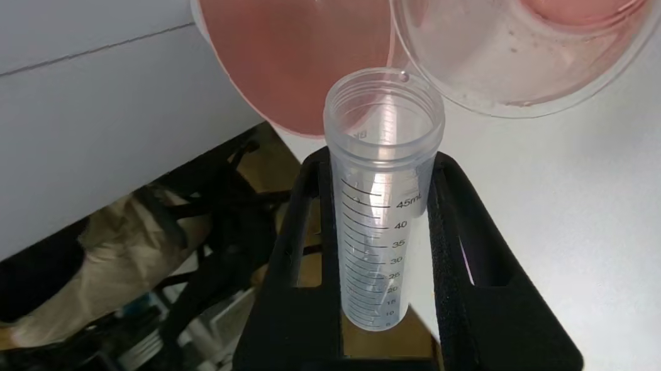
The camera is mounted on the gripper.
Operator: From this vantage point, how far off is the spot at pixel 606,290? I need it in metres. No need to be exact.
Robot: That's 0.26 metres.
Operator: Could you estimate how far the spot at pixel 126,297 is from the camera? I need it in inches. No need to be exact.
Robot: The camera is 43 inches from the spot at pixel 126,297.
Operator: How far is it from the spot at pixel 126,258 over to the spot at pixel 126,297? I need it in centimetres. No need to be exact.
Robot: It comes to 13 centimetres.
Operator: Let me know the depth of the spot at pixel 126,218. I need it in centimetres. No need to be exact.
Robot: 106 centimetres.
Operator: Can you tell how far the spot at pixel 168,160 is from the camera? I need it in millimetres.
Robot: Looks like 719 millimetres.
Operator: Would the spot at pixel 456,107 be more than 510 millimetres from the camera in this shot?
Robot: No.
